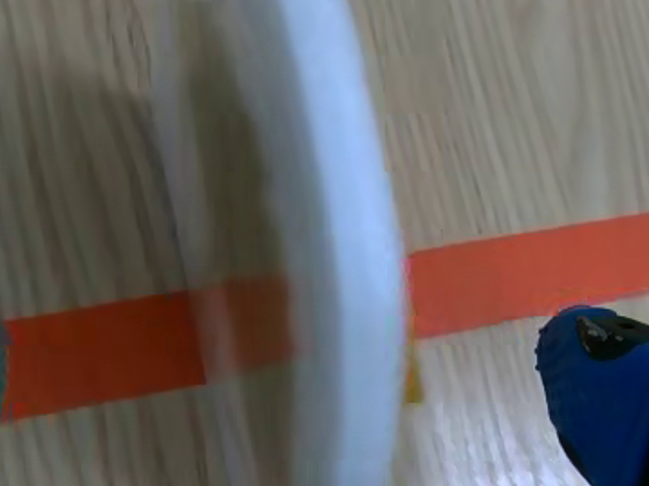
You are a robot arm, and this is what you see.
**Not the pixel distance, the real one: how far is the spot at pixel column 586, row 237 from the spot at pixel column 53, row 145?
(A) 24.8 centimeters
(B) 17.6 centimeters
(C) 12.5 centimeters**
(C)

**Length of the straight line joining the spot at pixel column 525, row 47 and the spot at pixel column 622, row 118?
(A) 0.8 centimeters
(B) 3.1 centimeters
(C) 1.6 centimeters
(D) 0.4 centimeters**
(B)

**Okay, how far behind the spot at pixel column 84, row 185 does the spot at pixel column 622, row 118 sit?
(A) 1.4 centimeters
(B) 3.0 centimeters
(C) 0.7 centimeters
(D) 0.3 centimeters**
(B)

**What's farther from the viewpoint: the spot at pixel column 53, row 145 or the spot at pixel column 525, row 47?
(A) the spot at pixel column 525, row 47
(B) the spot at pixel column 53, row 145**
(A)

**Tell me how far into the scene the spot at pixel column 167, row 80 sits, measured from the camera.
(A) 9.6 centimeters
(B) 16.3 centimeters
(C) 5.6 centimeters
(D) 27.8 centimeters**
(B)

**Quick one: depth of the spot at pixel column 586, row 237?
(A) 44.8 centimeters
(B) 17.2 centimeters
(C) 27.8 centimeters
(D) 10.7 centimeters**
(B)

